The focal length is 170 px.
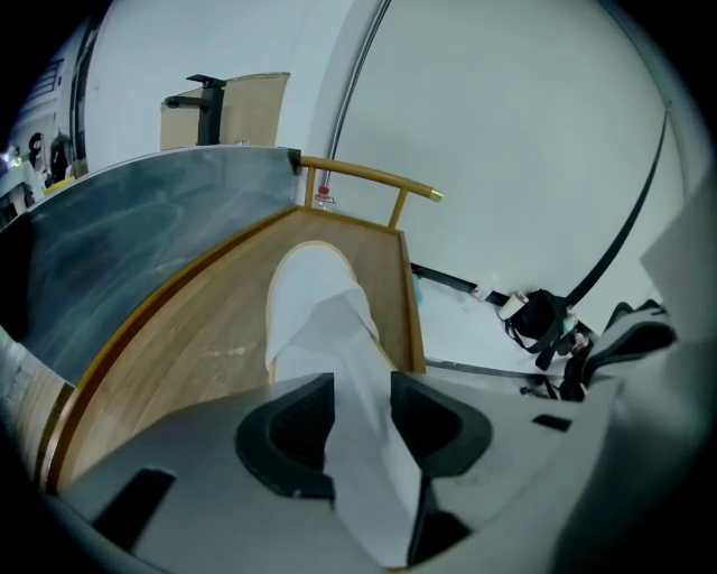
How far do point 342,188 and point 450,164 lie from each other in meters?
0.385

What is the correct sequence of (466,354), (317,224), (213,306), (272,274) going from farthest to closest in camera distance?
(466,354)
(317,224)
(272,274)
(213,306)

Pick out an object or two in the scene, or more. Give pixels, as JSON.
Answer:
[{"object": "wooden counter", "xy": [189, 348]}]

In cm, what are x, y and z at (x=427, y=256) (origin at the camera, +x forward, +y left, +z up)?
(68.6, -27.9, 13.2)

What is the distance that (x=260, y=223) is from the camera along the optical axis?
0.284 m

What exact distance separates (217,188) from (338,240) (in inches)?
8.71

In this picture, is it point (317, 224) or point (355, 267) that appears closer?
point (355, 267)

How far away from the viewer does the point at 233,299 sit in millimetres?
166

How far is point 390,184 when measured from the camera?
1.170 feet

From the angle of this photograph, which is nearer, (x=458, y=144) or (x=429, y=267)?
(x=458, y=144)

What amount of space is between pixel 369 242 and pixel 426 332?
0.551 m

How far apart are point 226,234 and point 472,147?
0.721 m

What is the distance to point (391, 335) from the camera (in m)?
0.182

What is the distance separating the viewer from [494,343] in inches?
28.97

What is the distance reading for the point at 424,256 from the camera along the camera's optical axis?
0.687 metres

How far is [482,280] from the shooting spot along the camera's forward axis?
2.249ft

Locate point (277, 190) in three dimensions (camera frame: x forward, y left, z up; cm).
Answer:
(30.5, 17.8, 20.5)

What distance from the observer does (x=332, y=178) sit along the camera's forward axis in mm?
519
